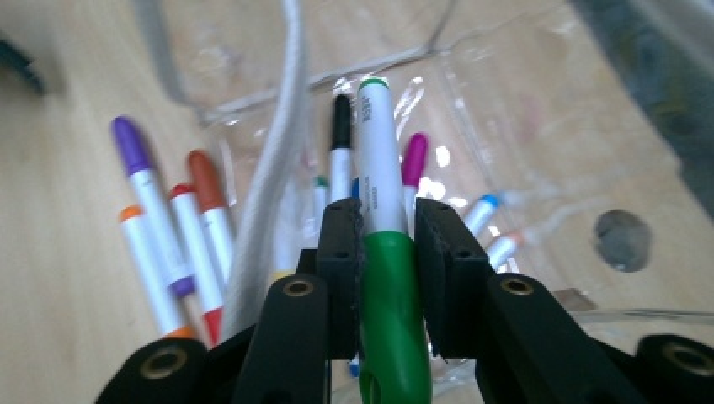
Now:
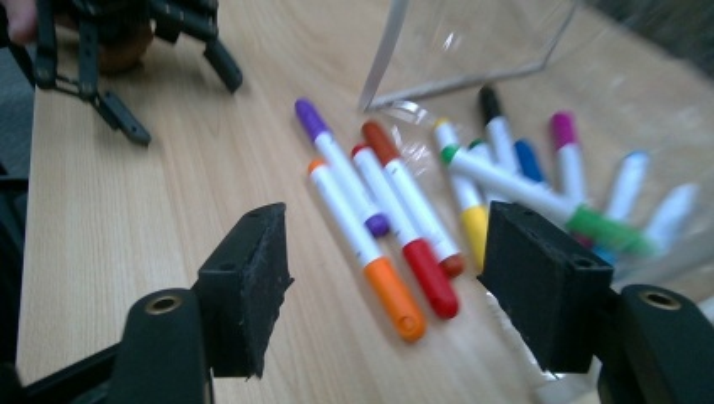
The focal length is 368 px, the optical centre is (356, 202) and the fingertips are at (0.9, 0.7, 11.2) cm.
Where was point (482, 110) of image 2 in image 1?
[332, 128]
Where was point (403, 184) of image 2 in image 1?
[214, 241]
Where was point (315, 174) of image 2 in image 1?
[125, 226]
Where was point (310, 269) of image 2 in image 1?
[119, 328]
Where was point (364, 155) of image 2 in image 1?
[181, 201]
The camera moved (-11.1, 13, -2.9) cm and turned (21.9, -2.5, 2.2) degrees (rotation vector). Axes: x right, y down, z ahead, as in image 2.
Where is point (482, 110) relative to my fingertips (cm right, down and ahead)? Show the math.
In image 1: (332, 128)
Lens distortion: small
Without the rotation = (332, 128) rotated by (-21.9, 2.5, -2.2) degrees = (348, 271)
Shift in y = 271 - 110 = 161 px
Pixels from centre = 271 - 202 = 69 px
Depth = (focal length × move down - pixels from centre × move ahead) / shift = (368 × 13 - 69 × (-2.9)) / 161 = (4784 - (-200.1)) / 161 = 4984.1 / 161 = 31.0 cm
Right of the camera = (x - centre x) × depth / focal length = (482 - 356) × 31.0 / 368 = 10.6 cm
Down from the camera = (y - centre y) × depth / focal length = (110 - 202) × 31.0 / 368 = -7.8 cm
Offset = (right, down, depth) - fingertips = (10.6, -7.8, 31.0) - (0.9, 0.7, 11.2) = (9.7, -8.5, 19.8) cm
Between the fingers? no
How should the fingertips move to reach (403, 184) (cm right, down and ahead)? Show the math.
In image 1: (214, 241)
Lens distortion: small
Without the rotation = (214, 241) rotated by (-21.9, 2.5, -2.2) degrees = (220, 401)
Shift in y = 401 - 184 = 217 px
Pixels from centre = 401 - 202 = 199 px
Depth = (focal length × move down - pixels from centre × move ahead) / shift = (368 × 13 - 199 × (-2.9)) / 217 = (4784 - (-577.1)) / 217 = 5361.1 / 217 = 24.7 cm
Right of the camera = (x - centre x) × depth / focal length = (403 - 356) × 24.7 / 368 = 3.2 cm
Down from the camera = (y - centre y) × depth / focal length = (184 - 202) × 24.7 / 368 = -1.2 cm
Offset = (right, down, depth) - fingertips = (3.2, -1.2, 24.7) - (0.9, 0.7, 11.2) = (2.3, -1.9, 13.5) cm
Between the fingers? no
